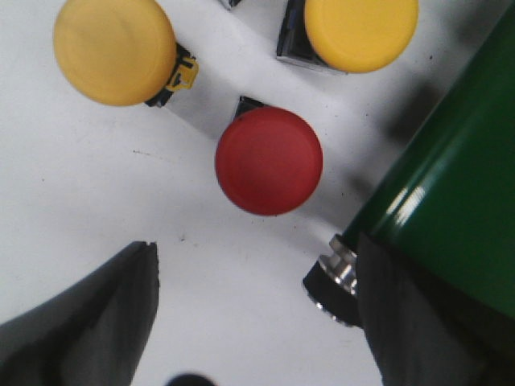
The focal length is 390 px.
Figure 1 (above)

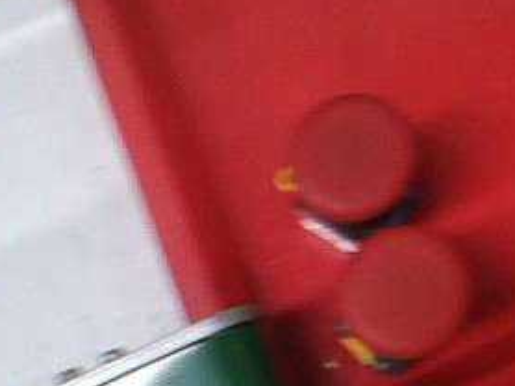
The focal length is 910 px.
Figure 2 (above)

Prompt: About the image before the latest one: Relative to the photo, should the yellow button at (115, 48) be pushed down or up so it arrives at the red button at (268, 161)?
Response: Down

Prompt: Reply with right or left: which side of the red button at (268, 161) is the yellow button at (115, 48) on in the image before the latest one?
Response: Left

